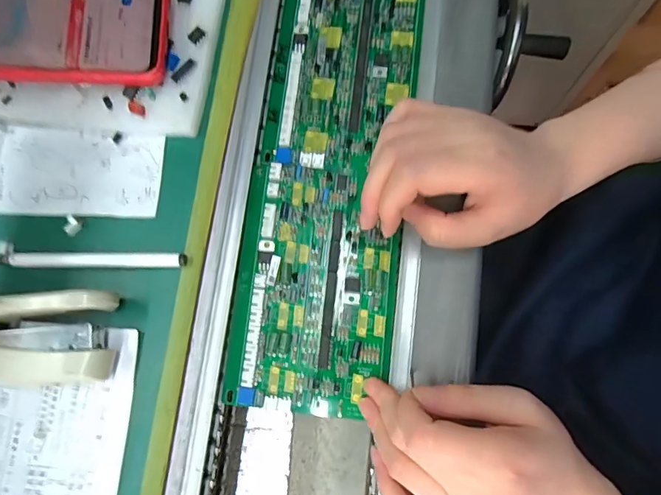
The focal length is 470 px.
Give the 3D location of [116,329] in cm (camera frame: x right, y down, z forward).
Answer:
(-13.1, 5.0, 27.4)

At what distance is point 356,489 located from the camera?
34.9cm

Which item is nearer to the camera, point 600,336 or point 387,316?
point 387,316

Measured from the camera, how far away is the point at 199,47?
31.4 centimetres

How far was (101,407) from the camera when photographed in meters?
0.261

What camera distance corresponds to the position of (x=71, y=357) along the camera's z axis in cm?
24.7

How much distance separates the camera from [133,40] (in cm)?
29.8

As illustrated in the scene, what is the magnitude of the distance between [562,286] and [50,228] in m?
0.395

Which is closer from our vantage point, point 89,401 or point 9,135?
point 89,401

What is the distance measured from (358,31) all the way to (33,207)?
249mm

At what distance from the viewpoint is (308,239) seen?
299 mm

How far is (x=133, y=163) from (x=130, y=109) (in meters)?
0.034

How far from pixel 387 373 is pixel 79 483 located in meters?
0.189

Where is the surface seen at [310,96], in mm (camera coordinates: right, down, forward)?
(-14, -100, 326)

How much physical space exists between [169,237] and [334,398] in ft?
0.462

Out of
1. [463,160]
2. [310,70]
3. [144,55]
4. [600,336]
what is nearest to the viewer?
[463,160]

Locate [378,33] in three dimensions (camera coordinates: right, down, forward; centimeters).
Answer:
(3.2, -14.5, 33.8)

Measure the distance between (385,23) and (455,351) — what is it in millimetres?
227

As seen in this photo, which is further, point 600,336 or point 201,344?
point 600,336

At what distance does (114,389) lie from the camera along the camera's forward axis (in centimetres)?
26.2

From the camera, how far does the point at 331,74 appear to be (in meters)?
0.331

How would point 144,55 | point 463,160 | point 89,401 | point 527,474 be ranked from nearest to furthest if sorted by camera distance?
1. point 527,474
2. point 463,160
3. point 89,401
4. point 144,55

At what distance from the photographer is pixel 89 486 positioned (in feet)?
0.809
